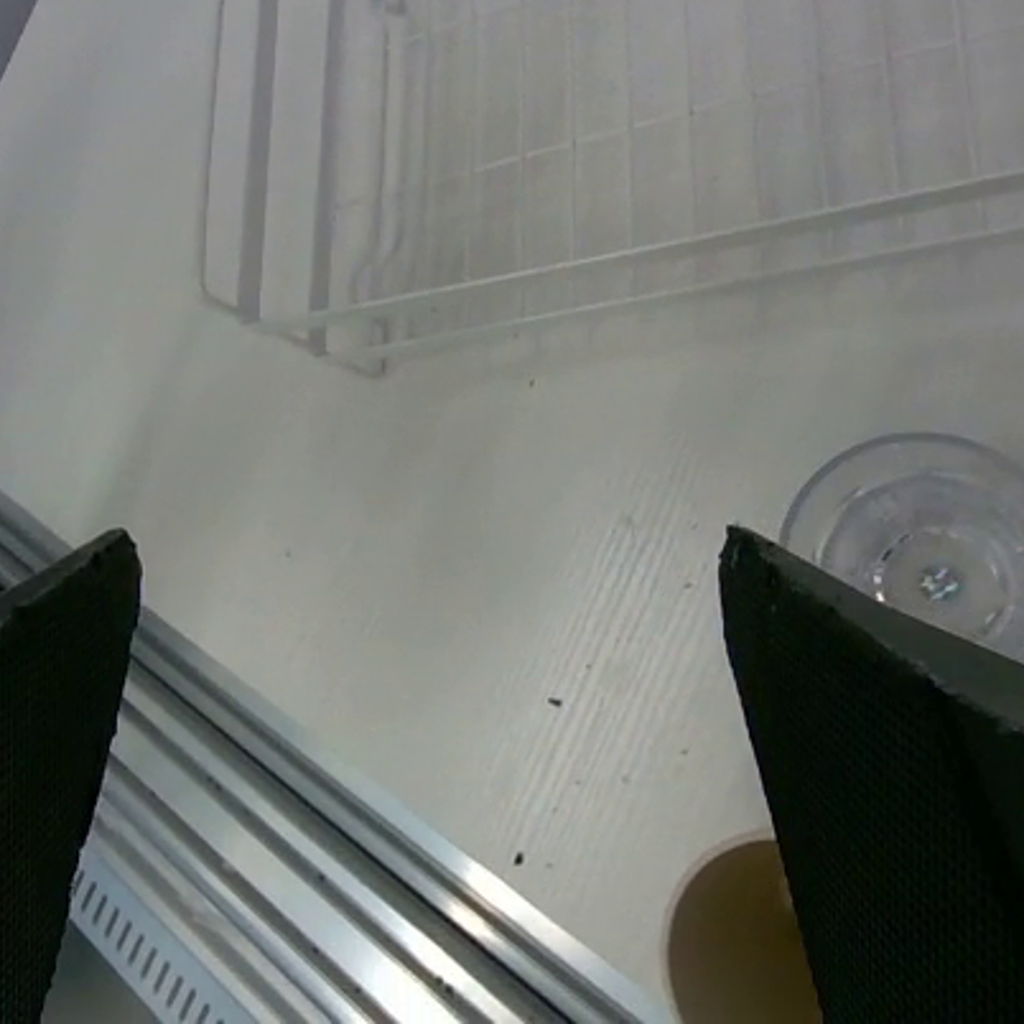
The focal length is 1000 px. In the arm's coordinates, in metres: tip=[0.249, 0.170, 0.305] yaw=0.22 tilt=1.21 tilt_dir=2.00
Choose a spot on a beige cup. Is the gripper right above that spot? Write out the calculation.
Beige cup: pixel (734, 948)
Where the gripper would land: (799, 650)
Gap right in the image ≈ -0.020 m
Gap up in the image ≈ -0.098 m
Image right, in the arm's axes = (cos(yaw), sin(yaw)) = (cos(0.22), sin(0.22)) = (0.976, 0.218)
Image up, in the arm's axes = (-sin(yaw), cos(yaw)) = (-0.218, 0.976)
Move = gap right · image right + gap up · image up = -0.020 · (0.976, 0.218) + (-0.098) · (-0.218, 0.976) = (0.002, -0.100) m
New position = tip + move = (0.249, 0.170) + (0.002, -0.100) = (0.251, 0.070) m
Distance to move = √(0.002² + (-0.100)²) = 0.100 m
Lined up (within 0.02 m)? 0.100 ≥ 0.02, so no
